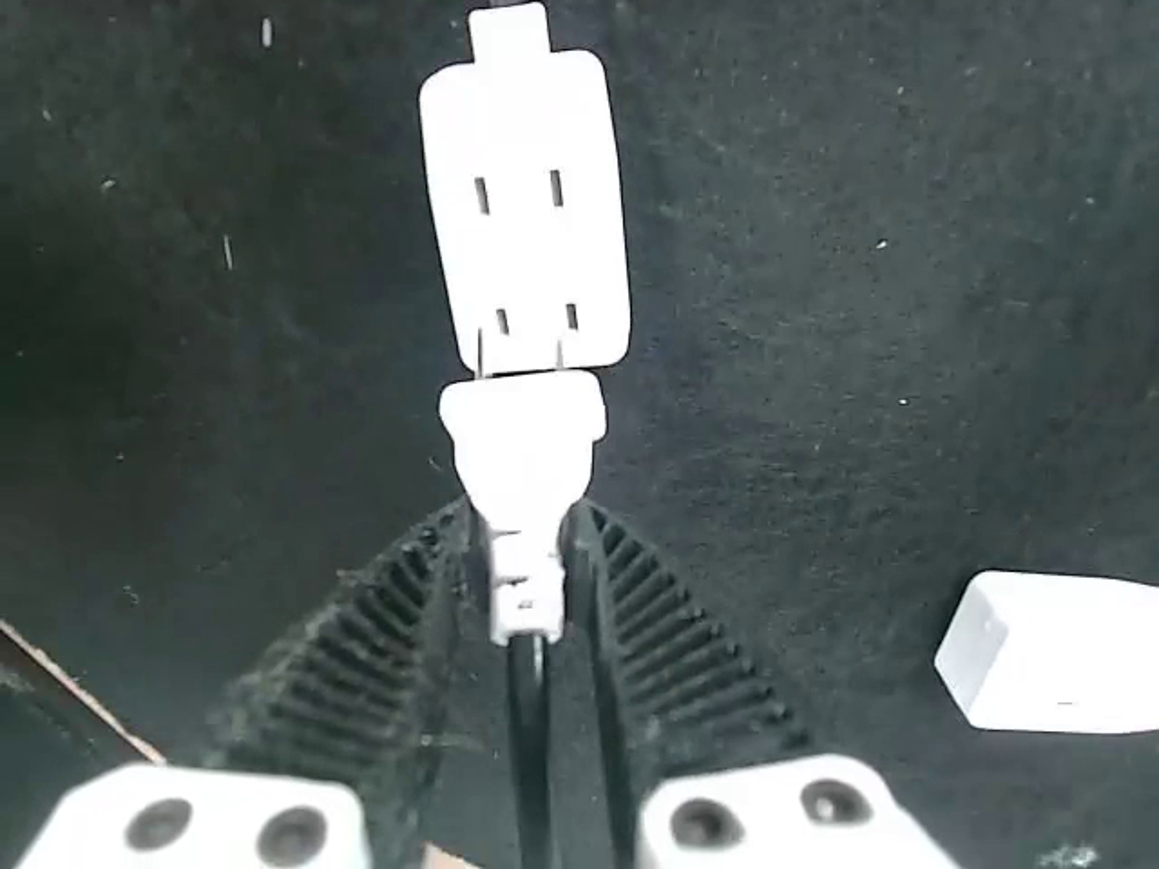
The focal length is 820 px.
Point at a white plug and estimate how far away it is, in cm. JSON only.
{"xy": [1053, 652], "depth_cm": 17.0}
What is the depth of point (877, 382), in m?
0.162
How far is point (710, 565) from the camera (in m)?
0.185
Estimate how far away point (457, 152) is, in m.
0.126
